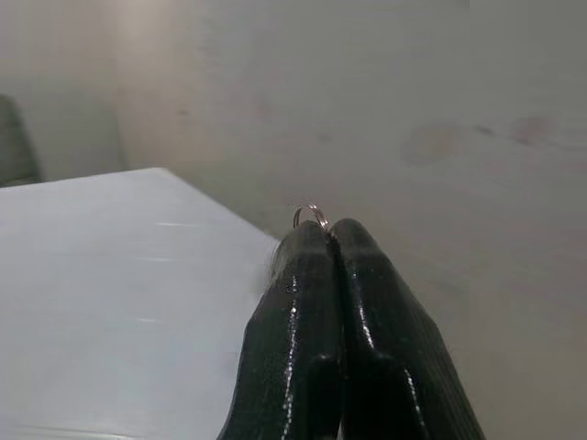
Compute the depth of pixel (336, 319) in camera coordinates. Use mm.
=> Roughly 63 millimetres.
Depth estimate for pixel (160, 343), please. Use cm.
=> That's 26.8 centimetres.
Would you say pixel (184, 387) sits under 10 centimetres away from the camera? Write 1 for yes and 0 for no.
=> 0
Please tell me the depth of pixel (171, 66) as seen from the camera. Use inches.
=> Pixel (171, 66) sits about 37.7 inches away.
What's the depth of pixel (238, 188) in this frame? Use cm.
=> It's about 81.9 centimetres away.
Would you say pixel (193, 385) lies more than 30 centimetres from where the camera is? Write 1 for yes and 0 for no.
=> 0
